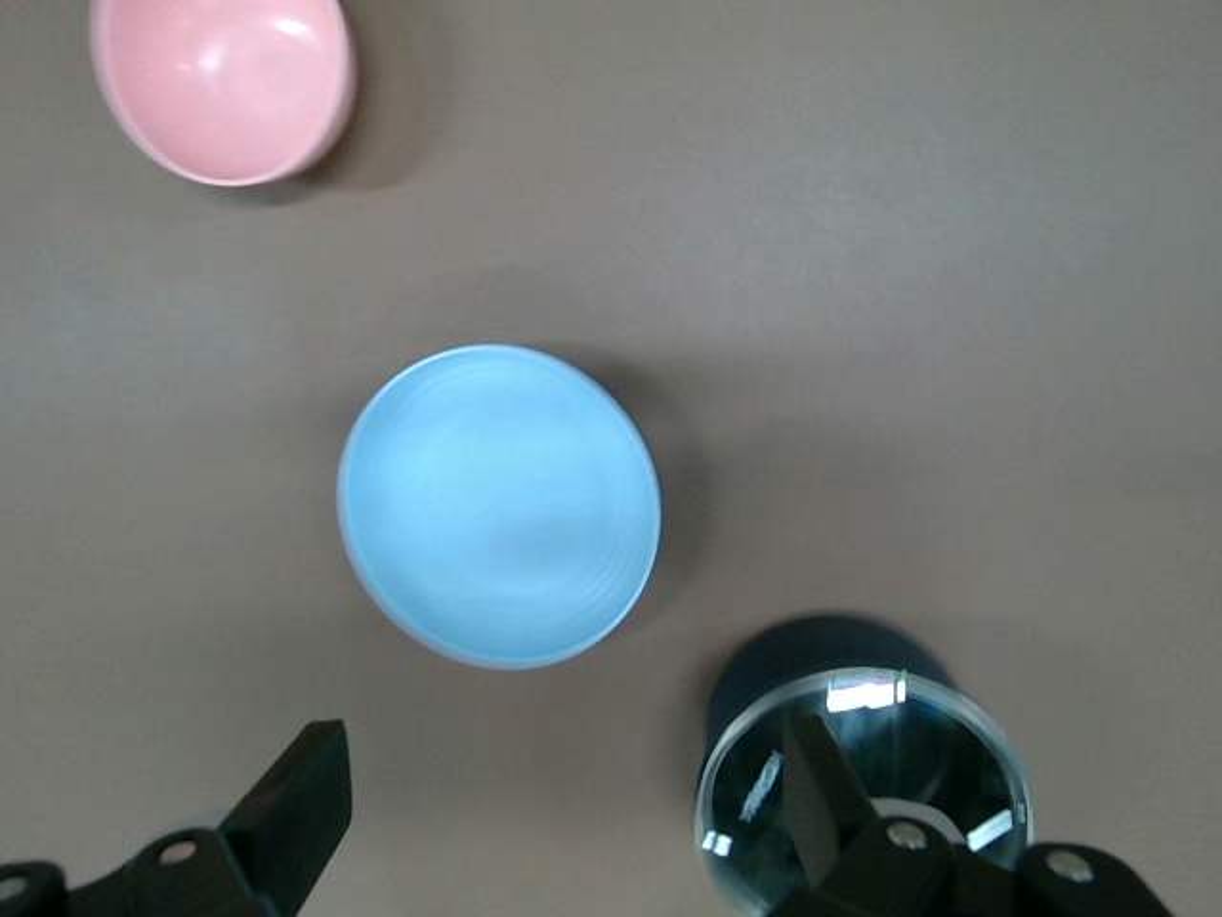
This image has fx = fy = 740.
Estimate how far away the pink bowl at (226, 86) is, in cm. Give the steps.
True span ≈ 13.6 cm
Edges: (102, 93), (354, 93)
Apparent span = 354 - 102 = 252 px
Distance = focal length * true span / apparent span = 740 * 13.6 / 252 = 39.9 cm
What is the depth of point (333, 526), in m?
0.487
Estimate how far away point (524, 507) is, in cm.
46.3
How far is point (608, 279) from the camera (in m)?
0.435
